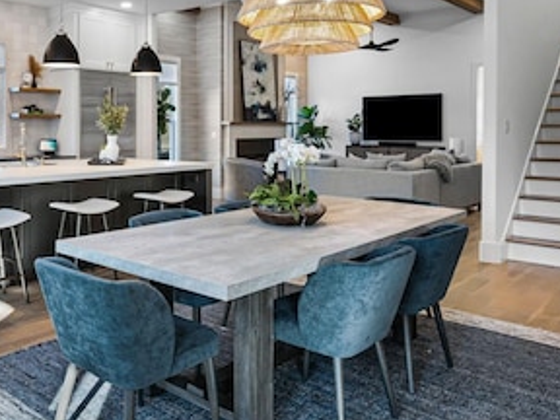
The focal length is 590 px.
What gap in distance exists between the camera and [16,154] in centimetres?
667

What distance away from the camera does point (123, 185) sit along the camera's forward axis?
4881 millimetres

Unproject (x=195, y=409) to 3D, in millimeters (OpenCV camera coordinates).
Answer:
(-386, 850, 2656)

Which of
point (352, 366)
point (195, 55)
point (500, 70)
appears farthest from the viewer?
point (195, 55)

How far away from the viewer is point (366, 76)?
482 inches

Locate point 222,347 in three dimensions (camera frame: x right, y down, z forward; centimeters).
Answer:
(-34, 74, 336)

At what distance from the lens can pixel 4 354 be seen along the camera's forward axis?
304 cm

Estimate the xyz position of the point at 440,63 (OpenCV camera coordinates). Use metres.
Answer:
(2.93, -2.81, 11.53)

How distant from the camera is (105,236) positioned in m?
2.57

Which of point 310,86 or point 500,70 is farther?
point 310,86

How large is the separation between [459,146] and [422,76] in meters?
1.54

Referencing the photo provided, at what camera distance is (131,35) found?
7.37 m

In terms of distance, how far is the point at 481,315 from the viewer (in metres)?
4.22

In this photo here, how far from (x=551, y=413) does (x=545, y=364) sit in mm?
564

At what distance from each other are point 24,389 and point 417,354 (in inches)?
81.0

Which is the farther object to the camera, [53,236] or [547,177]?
[547,177]

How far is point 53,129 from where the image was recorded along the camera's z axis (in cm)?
699

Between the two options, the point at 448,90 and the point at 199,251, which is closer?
the point at 199,251

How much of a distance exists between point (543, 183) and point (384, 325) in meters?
4.47

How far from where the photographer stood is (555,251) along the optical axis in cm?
572

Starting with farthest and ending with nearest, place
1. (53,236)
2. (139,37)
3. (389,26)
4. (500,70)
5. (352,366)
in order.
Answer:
(389,26)
(139,37)
(500,70)
(53,236)
(352,366)

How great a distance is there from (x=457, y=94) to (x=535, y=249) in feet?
20.4

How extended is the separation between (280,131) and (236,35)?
6.66 ft
